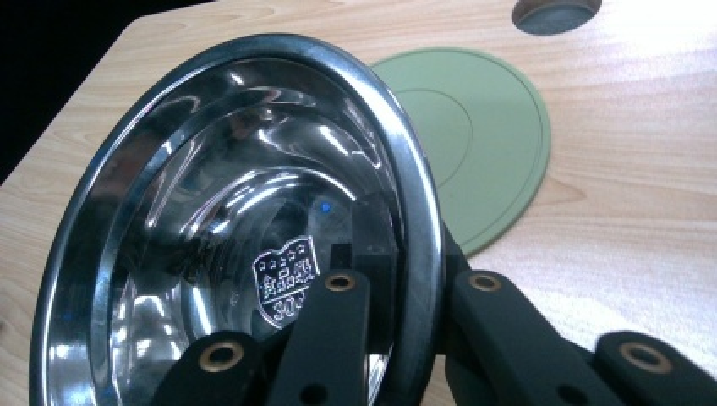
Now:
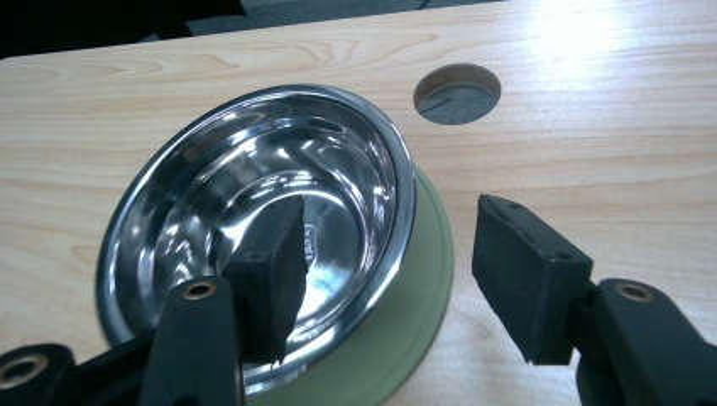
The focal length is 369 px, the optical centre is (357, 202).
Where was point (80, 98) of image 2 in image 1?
[205, 42]
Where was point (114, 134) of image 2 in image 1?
hidden
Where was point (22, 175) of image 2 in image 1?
hidden
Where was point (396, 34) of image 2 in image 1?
out of view
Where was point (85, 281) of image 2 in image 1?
hidden
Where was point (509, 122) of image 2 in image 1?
[609, 28]
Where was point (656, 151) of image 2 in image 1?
out of view
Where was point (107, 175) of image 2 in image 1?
hidden
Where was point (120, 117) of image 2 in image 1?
hidden
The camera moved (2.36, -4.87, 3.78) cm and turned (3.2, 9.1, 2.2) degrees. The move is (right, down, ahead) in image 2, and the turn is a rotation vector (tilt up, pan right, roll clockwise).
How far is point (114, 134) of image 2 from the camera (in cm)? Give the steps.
Match in image 1: hidden, so can't triangulate
Depth by eye ≈ 29.1 cm
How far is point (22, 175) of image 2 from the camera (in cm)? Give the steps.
Match in image 1: hidden, so can't triangulate
Depth by eye ≈ 29.8 cm
